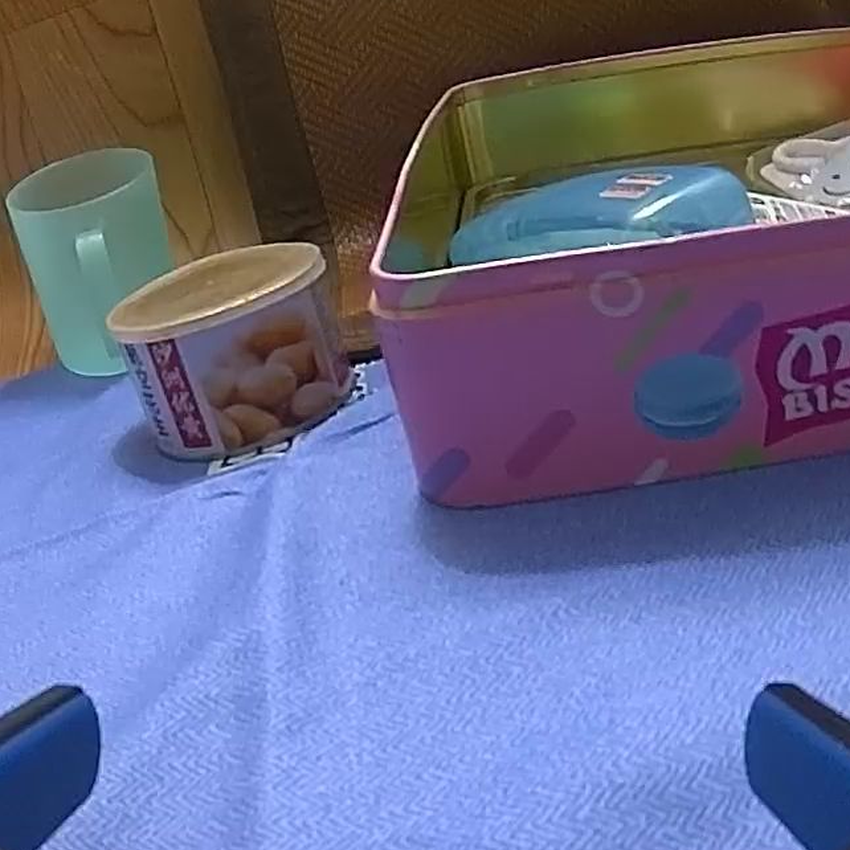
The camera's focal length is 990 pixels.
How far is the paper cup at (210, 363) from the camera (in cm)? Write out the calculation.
Actual size ≈ 7.7 cm
Edge pixels: (138, 394), (332, 311)
Size in pixels = sqrt((332 - 138)^2 + (394 - 311)^2) = 211 px
Depth = focal length * actual size / size in pixels = 990 * 7.7 / 211 = 36.1 cm
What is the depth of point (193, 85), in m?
0.537
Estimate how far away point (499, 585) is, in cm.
24.4
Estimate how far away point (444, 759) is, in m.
0.199
